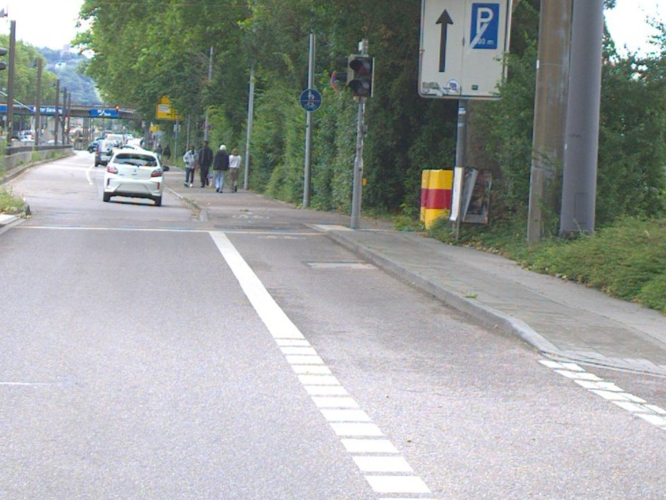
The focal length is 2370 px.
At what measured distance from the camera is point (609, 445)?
12544 mm

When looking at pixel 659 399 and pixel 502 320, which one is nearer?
pixel 659 399

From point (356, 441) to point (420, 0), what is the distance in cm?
3450

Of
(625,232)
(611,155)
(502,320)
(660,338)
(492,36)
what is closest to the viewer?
(660,338)

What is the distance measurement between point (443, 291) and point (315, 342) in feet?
23.8

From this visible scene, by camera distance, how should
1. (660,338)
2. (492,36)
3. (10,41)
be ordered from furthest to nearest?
(10,41), (492,36), (660,338)

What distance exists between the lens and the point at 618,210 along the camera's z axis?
1329 inches

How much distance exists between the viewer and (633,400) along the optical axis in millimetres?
15024

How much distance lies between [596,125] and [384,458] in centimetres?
2056

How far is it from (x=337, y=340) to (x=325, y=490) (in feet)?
27.3

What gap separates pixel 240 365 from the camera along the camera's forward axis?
16.6 metres

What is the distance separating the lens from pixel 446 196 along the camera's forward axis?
148 feet

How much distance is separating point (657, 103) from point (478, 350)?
16910 millimetres

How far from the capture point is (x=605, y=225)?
3190 centimetres

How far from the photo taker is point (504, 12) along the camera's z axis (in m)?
37.6

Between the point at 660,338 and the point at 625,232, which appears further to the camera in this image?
the point at 625,232

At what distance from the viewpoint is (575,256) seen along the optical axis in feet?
99.7

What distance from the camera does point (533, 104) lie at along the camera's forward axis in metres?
35.9

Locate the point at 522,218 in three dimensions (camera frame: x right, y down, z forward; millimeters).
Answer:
(3054, -504, 38395)

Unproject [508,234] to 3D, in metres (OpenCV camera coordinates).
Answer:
(2.73, -0.25, 37.03)

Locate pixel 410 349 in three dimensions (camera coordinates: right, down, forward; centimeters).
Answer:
(58, 75, 1810)

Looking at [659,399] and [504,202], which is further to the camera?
[504,202]

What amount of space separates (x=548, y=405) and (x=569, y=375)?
78.6 inches
